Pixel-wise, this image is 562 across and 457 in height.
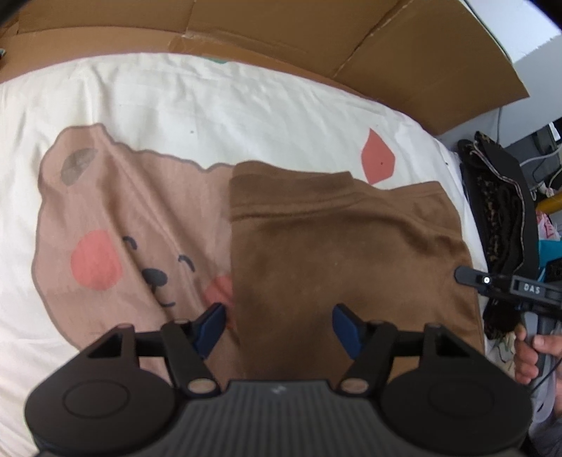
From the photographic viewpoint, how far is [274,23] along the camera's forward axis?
0.230 meters

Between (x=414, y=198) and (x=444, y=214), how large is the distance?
48mm

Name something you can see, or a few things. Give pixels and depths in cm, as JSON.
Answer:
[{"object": "cream bear-print sheet", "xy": [158, 105], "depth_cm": 17.7}, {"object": "brown garment", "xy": [344, 253], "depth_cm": 18.0}]

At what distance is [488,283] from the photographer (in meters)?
0.210

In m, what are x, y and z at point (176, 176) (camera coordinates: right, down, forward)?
(-0.071, -0.050, 0.170)

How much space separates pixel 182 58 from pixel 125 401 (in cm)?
28.4

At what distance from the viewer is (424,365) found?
6.6 cm

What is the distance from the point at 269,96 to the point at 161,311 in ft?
0.717

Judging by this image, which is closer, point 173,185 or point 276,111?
point 173,185

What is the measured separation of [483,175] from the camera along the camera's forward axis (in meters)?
0.317

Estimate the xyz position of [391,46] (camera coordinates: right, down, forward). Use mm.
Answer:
(142, -253, 231)

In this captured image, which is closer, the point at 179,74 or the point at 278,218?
the point at 278,218

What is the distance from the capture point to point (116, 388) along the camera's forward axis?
0.179 feet

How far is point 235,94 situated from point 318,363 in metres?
0.235

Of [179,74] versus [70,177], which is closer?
[70,177]

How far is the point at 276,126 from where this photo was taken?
0.729ft

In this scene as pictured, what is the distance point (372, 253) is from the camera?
0.193 m

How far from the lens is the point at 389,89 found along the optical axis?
30.7 cm
